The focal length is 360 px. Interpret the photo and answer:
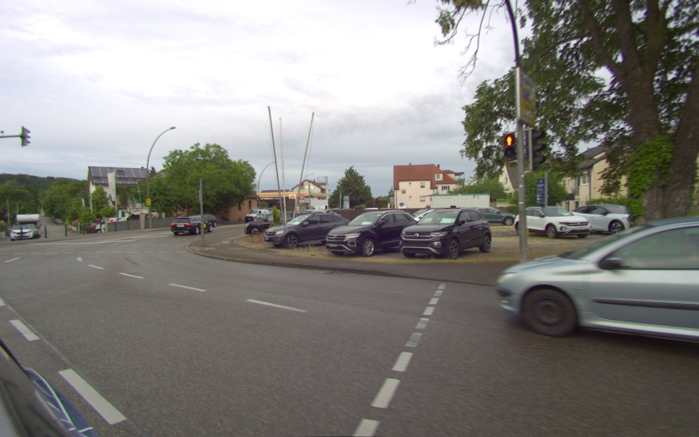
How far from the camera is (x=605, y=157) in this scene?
1114 centimetres

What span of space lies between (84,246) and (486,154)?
22080 mm

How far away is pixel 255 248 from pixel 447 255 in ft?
31.2

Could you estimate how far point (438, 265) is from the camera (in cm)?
990

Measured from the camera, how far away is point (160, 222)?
1547 inches

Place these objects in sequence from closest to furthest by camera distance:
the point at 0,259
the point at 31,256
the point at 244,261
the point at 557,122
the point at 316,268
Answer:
the point at 557,122
the point at 316,268
the point at 244,261
the point at 0,259
the point at 31,256

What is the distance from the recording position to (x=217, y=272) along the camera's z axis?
10.7 metres

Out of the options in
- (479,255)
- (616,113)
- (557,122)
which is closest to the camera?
(616,113)

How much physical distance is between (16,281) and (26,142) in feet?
42.4

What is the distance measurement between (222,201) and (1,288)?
136 ft

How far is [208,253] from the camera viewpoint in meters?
16.3

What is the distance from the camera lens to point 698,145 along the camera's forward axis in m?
7.25

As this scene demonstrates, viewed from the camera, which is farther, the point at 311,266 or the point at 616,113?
the point at 311,266

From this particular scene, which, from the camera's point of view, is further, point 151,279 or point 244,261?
point 244,261

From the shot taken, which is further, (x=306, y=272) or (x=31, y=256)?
(x=31, y=256)

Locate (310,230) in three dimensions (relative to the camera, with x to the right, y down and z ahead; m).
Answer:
(-1.51, 0.59, 16.47)

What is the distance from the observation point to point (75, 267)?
483 inches

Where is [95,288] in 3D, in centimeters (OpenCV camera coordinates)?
(-563, 158, 824)

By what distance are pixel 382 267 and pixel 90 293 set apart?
6838 millimetres

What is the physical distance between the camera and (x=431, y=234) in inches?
424

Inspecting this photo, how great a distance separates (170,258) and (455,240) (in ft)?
37.4

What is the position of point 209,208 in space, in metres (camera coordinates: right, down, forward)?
(-17.23, -1.09, 46.68)

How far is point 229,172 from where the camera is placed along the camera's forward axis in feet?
157
